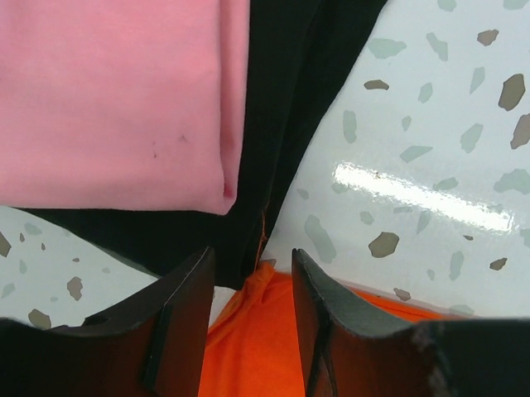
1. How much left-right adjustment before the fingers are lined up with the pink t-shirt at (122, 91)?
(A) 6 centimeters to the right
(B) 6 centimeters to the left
B
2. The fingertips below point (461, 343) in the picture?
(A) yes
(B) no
B
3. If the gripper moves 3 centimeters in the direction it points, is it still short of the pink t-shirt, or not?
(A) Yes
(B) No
A
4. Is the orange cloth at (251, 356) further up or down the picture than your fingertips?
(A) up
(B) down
B
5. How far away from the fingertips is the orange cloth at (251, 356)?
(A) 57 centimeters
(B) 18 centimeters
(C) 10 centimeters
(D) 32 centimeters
C
